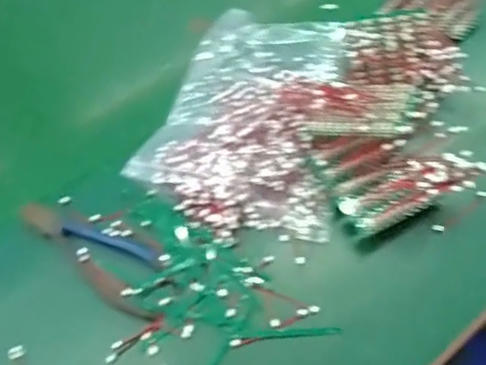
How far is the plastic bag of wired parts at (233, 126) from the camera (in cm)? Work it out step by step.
Edge pixels: (230, 9), (230, 233)
True size ~ 20.8 cm
Apparent size = 233 - 9 = 224 px
Focal length ~ 560 px
Distance from the camera = focal length * true size / apparent size = 560 * 20.8 / 224 = 52.0 cm
